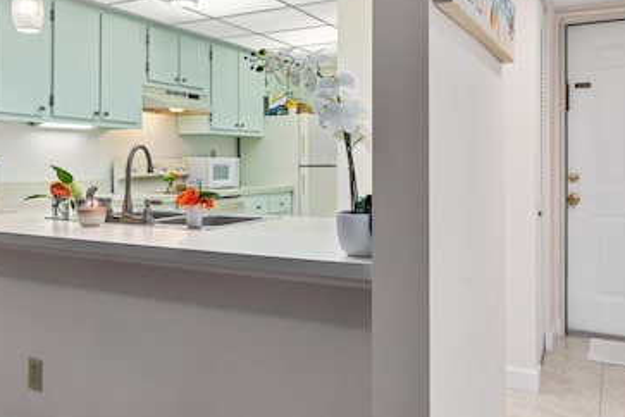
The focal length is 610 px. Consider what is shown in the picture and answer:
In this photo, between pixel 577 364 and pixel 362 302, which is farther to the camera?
pixel 577 364

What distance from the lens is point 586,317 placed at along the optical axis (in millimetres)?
4437

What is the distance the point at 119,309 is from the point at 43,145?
2.39 m

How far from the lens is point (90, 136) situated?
4.44 metres

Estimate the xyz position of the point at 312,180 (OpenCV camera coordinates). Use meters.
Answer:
(-0.01, -0.28, 5.83)

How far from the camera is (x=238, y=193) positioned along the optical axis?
207 inches

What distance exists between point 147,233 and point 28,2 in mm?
1123

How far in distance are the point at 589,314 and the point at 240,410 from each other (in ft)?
10.8

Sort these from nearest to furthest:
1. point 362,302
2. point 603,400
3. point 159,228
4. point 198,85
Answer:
point 362,302, point 159,228, point 603,400, point 198,85

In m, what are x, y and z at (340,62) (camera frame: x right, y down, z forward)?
(0.17, -0.93, 3.86)

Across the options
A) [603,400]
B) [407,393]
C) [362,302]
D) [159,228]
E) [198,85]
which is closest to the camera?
[407,393]

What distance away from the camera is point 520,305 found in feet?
11.0

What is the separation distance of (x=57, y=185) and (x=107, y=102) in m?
1.70

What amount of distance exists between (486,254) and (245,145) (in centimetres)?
441

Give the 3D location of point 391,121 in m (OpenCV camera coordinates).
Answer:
(0.18, -0.20, 1.41)

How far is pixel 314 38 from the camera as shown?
508 cm

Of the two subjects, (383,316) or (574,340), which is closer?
(383,316)

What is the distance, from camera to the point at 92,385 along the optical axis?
7.19 ft

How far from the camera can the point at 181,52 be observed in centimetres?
482

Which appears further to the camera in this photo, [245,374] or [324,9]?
[324,9]

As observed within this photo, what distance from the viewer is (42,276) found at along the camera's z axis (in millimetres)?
2287

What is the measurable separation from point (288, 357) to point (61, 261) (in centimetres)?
98

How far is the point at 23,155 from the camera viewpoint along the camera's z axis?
387cm
